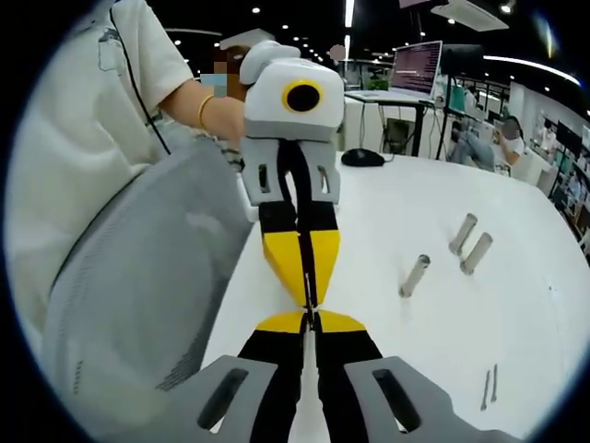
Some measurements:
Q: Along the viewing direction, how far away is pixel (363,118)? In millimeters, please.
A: 1648 millimetres.
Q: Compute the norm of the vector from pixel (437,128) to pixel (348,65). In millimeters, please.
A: 3734 millimetres.
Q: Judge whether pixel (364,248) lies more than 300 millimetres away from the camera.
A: No.
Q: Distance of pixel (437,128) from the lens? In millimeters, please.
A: 1447 millimetres.
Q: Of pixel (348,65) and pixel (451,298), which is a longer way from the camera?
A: Pixel (348,65).
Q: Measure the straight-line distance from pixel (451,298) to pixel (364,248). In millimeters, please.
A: 139 millimetres.
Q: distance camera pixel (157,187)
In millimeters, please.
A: 188 millimetres.
